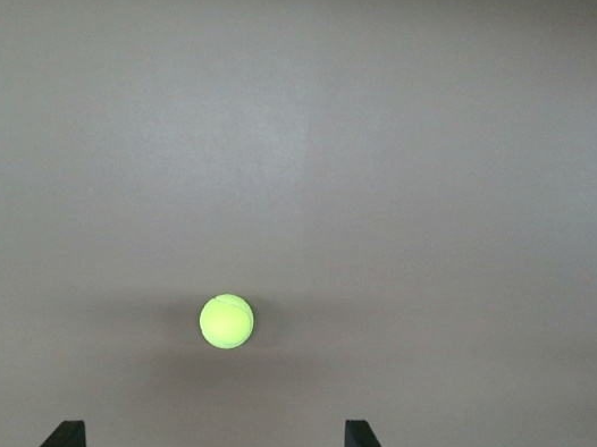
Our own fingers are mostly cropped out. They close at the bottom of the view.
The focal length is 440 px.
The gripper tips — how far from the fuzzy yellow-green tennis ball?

Roughly 33.0 cm.

